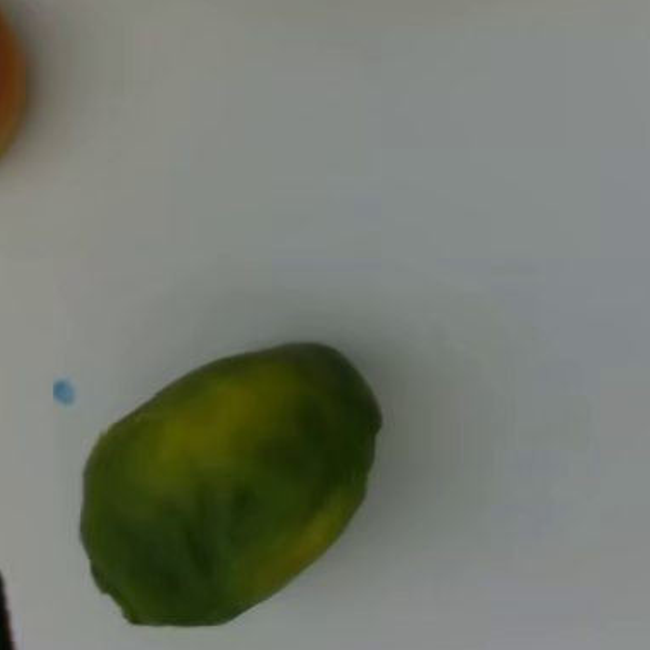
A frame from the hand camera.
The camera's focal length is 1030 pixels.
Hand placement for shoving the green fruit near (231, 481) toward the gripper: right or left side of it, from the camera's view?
left
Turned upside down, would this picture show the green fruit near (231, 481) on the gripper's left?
no
